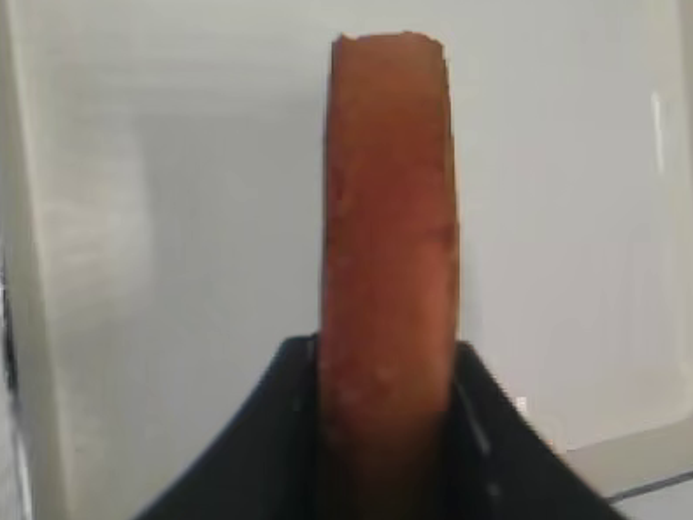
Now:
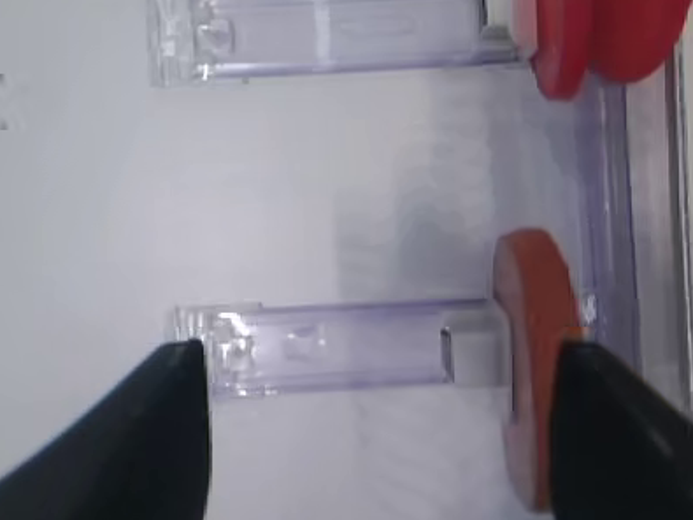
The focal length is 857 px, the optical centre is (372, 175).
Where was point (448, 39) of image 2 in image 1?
out of view
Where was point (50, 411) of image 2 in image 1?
out of view
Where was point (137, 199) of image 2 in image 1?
out of view
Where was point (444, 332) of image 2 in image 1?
out of view
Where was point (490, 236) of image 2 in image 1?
out of view
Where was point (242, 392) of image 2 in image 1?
out of view
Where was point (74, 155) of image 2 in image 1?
out of view
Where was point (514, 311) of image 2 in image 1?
out of view
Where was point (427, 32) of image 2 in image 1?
out of view
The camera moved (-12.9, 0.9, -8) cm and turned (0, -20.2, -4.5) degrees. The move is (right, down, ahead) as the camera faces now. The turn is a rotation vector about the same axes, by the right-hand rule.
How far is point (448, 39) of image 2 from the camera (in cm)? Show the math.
Same point in image 1: out of view, so can't triangulate
Depth by eye ≈ 34.4 cm
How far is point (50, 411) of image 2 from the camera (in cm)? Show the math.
Same point in image 1: out of view, so can't triangulate
Depth by eye ≈ 34.4 cm
